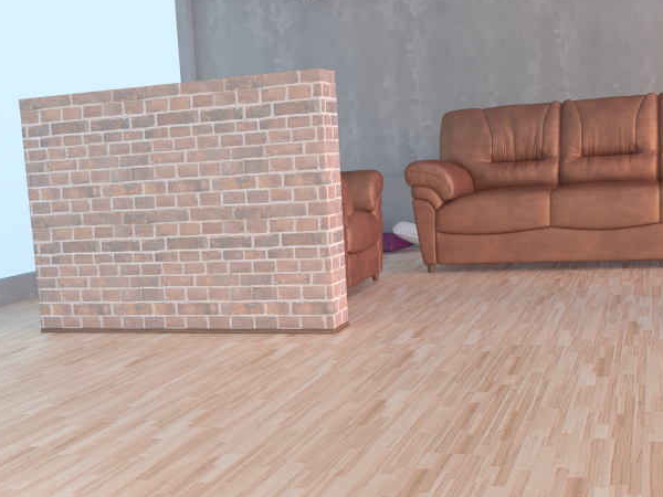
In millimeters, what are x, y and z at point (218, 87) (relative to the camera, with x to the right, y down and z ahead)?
(-465, -656, 4030)

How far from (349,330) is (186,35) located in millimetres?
4530

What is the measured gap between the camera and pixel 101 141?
4.22 metres

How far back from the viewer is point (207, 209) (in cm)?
410

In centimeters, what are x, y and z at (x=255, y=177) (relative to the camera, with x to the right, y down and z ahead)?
(-31, -29, 402)

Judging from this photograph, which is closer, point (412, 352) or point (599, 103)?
point (412, 352)

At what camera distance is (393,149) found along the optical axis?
7.58 meters

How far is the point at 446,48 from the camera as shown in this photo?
24.2 ft

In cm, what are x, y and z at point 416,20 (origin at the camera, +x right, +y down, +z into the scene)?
(61, -168, 743)

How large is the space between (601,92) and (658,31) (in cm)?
52

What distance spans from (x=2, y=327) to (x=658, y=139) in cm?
393

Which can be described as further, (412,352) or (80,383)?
(412,352)

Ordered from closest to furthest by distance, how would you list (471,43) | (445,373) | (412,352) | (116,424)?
(116,424)
(445,373)
(412,352)
(471,43)

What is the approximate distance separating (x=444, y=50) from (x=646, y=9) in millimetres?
1381

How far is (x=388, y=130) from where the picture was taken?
7577 mm

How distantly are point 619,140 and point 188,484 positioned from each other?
4570 mm

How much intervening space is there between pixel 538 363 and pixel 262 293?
1278 millimetres

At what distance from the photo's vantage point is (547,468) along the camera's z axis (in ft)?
7.17

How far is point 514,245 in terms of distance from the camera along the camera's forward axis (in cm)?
565

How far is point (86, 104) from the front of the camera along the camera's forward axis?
4219mm

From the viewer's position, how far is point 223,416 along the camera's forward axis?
2754mm

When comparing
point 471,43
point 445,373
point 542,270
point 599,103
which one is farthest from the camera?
point 471,43

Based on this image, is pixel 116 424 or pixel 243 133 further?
pixel 243 133
